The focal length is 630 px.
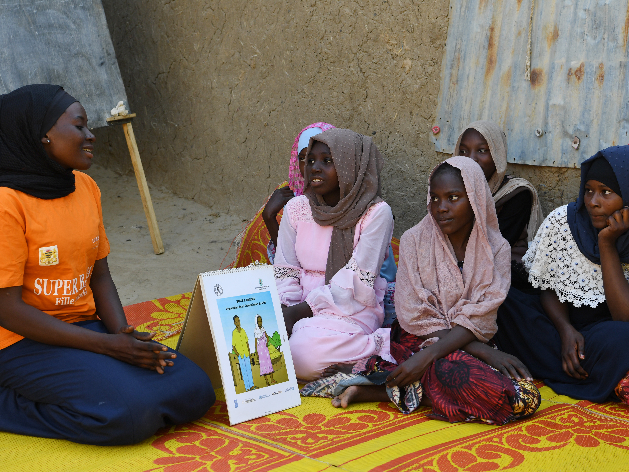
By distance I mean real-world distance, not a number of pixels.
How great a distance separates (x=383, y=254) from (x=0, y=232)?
1846mm

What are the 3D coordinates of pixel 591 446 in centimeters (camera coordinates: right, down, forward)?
(103, 78, 234)

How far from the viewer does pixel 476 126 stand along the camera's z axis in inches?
149

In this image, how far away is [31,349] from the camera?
2.62m

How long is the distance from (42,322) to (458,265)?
74.8 inches

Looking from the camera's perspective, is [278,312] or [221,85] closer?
[278,312]

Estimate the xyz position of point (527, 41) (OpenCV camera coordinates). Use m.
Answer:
(1.28, -1.17, 3.77)

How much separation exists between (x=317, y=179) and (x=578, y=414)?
173 cm

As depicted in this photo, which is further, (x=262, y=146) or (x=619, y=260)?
(x=262, y=146)

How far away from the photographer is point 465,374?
2.62 m

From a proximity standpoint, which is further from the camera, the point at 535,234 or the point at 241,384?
the point at 535,234

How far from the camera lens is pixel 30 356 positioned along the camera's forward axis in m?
2.60

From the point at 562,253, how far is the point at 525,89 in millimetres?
1250

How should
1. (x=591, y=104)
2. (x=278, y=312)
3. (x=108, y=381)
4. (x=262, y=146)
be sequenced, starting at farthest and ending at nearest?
(x=262, y=146) → (x=591, y=104) → (x=278, y=312) → (x=108, y=381)

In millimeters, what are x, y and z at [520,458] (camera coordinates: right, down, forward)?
(744, 806, 2270)

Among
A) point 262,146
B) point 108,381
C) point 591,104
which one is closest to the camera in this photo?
point 108,381

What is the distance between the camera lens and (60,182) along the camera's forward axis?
267 centimetres

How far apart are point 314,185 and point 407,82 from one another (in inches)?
58.2

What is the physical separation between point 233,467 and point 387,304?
5.48 ft

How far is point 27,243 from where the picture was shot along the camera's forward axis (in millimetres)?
2560

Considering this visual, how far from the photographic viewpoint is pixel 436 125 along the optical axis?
4.35m

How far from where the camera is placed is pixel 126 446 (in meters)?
2.49

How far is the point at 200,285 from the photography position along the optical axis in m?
2.74
